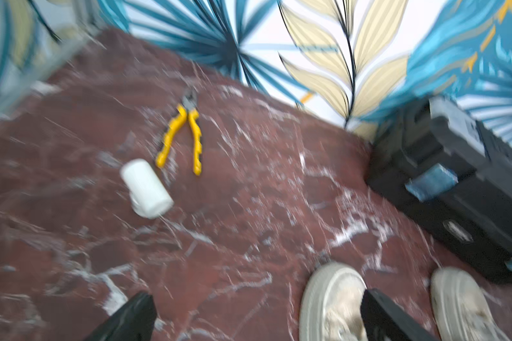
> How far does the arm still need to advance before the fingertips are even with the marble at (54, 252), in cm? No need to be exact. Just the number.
12
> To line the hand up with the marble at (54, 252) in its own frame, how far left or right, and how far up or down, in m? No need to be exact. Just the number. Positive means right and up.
-0.23, -0.09
